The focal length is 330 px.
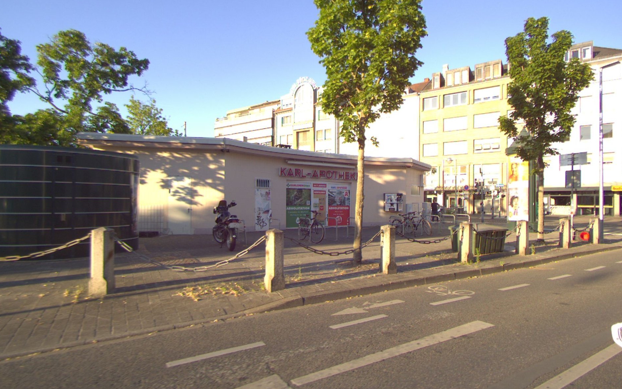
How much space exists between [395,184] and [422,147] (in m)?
28.9

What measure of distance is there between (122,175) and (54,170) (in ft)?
4.96

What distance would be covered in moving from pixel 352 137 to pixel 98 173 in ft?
21.9

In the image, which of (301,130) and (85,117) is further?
(301,130)

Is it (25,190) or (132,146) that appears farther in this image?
(132,146)

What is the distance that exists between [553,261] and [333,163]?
447 inches

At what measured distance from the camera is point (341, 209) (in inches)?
747

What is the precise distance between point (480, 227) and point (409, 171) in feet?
37.7

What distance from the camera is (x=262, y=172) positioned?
16.1 meters

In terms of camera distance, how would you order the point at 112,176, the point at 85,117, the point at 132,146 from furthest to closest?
the point at 85,117, the point at 132,146, the point at 112,176

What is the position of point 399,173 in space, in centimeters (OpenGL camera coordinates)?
(549, 123, -2008)

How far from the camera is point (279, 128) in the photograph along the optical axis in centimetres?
6049

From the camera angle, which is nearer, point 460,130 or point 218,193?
point 218,193

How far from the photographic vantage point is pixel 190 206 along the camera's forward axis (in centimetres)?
1405

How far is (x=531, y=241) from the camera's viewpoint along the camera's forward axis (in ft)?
38.5

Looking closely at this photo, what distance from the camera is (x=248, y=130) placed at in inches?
2563

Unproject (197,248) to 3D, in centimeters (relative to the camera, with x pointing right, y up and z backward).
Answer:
(-333, -153, -959)

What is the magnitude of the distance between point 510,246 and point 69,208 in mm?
12974

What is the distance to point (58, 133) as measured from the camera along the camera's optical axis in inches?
732

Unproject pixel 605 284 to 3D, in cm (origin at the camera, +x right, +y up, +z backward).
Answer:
(573, -168, -628)

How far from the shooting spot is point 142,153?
1375cm

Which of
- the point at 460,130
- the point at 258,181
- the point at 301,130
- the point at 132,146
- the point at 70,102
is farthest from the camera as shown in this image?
the point at 301,130

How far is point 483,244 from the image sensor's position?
10.0 meters
